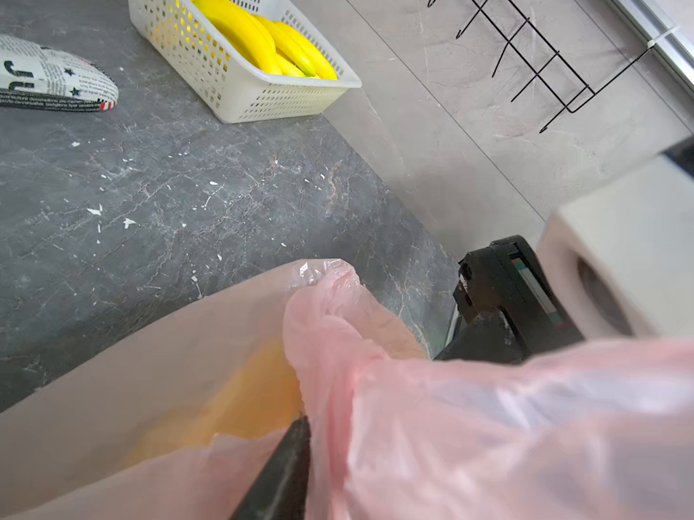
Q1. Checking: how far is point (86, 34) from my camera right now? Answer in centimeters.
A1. 40.4

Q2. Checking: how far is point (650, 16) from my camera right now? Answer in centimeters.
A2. 46.2

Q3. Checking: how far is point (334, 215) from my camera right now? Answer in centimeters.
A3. 51.2

